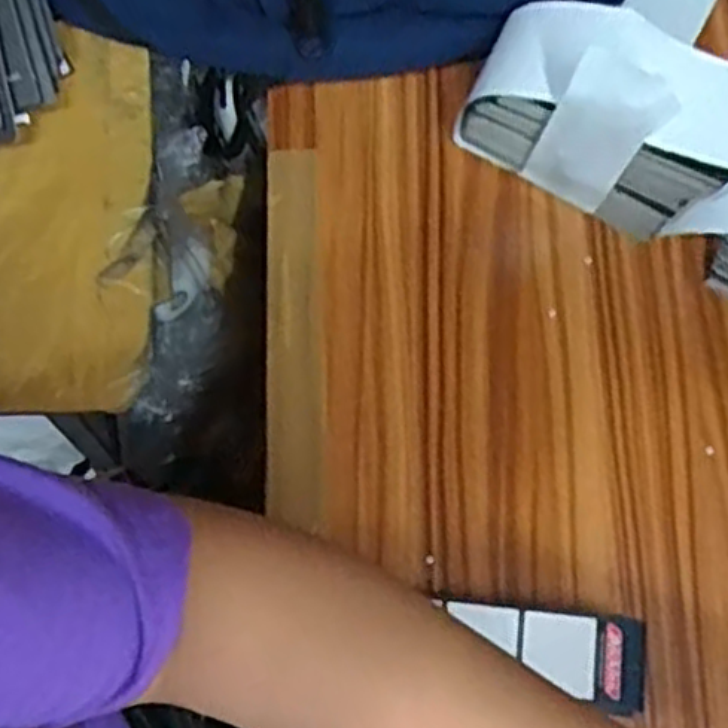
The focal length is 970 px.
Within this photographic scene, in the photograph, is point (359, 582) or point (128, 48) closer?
point (359, 582)

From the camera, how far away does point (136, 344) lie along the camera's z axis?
47.1 centimetres

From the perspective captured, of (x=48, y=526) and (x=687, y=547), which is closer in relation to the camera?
(x=48, y=526)

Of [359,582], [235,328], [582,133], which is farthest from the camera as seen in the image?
[235,328]

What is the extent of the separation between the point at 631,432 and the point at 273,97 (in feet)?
0.825

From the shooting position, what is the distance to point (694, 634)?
1.512 ft

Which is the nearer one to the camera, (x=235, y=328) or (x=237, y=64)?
(x=237, y=64)

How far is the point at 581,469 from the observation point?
0.477 m

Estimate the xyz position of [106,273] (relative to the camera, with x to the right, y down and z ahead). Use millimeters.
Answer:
(-129, -46, 478)

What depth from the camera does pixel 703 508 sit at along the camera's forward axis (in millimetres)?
478

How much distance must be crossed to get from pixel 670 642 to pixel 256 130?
339 millimetres

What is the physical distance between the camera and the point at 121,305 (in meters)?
0.474

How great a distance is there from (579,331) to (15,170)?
0.296 m

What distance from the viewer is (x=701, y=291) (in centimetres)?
51.1

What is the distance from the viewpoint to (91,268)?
1.571 ft

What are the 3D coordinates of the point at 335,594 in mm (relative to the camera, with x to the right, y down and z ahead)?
(-9, 72, 298)

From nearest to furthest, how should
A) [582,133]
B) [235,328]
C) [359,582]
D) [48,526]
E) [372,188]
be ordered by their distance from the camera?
1. [48,526]
2. [359,582]
3. [582,133]
4. [372,188]
5. [235,328]

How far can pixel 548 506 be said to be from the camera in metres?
0.469

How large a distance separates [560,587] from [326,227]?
0.695 ft

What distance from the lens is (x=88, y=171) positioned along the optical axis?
0.488 m

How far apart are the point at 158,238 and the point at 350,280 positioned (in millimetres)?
99

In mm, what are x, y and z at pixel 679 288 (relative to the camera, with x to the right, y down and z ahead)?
(156, -36, 512)

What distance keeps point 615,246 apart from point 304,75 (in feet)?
0.595
